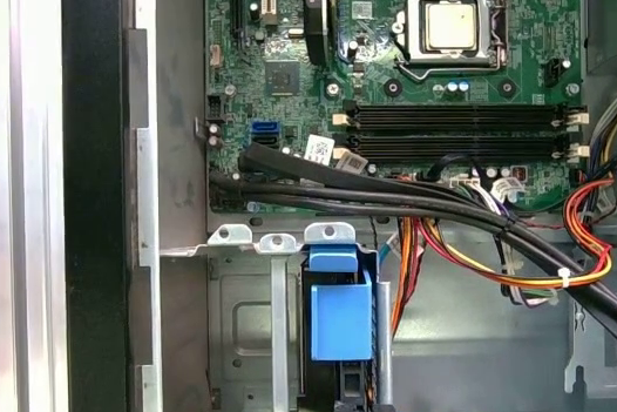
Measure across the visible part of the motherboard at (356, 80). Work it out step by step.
Physical span: about 24.6 cm
Edge pixels: (207, 80), (581, 80)
Span in the image = 581 - 207 = 374 px
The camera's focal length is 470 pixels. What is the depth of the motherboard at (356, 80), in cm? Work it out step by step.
Distance from the camera = focal length * physical span / span in the image = 470 * 24.6 / 374 = 30.9 cm
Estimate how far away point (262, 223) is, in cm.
30.6
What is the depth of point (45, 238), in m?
0.31
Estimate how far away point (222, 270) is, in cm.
31.2
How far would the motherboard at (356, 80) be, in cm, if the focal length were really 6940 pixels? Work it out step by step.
Distance from the camera = focal length * physical span / span in the image = 6940 * 24.6 / 374 = 456.5 cm
